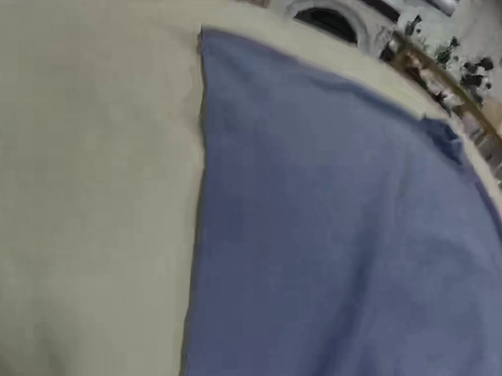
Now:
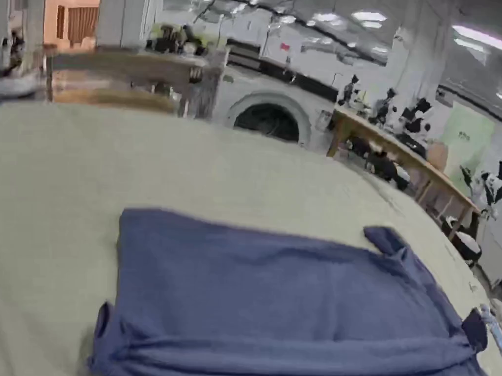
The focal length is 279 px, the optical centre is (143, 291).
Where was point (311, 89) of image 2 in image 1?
[372, 5]
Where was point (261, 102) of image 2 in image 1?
[320, 6]
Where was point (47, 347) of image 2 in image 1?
[140, 93]
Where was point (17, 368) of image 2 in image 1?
[108, 104]
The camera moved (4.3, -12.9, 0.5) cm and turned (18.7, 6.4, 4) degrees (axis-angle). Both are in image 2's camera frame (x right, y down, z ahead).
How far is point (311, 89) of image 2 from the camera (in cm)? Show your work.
In image 1: (372, 5)
Lens distortion: too large to triangulate
Depth ≈ 91.1 cm
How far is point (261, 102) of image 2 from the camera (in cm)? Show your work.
In image 1: (320, 6)
Lens distortion: too large to triangulate
Depth ≈ 102.2 cm
